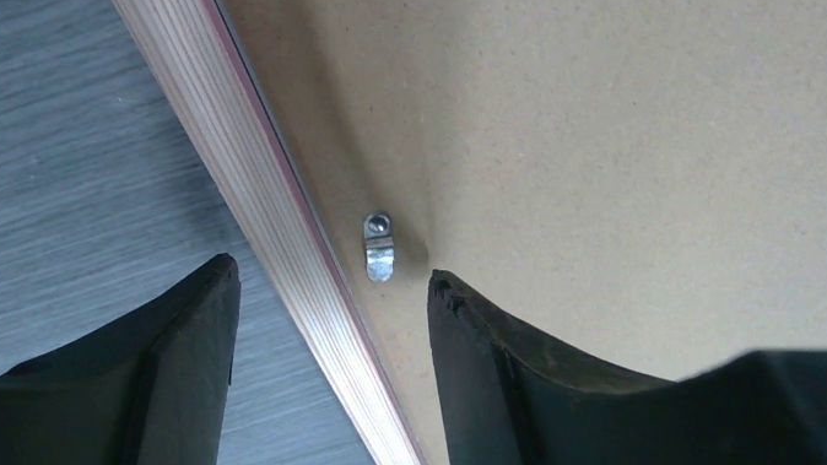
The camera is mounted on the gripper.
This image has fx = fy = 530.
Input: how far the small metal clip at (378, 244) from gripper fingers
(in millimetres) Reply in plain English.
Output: I'd put it at 18 millimetres.
